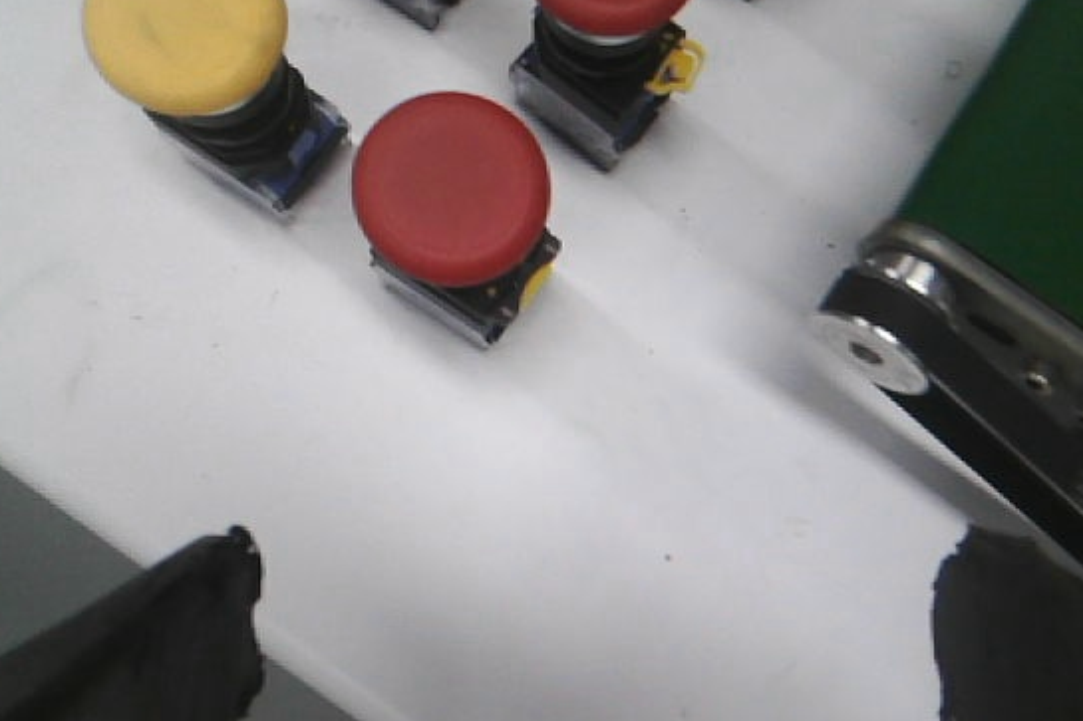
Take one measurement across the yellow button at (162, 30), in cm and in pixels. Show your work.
True span ≈ 3.7 cm
Edges: (84, 30), (285, 30)
Span in pixels = 285 - 84 = 201 px
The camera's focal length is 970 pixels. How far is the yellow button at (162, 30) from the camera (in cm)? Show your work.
Distance = focal length × true span / span in pixels = 970 × 3.7 / 201 = 17.9 cm
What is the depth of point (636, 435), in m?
0.258
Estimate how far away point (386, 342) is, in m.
0.255
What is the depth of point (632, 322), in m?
0.263
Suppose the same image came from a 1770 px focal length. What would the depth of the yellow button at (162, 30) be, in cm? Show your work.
Distance = focal length × true span / span in pixels = 1770 × 3.7 / 201 = 32.6 cm
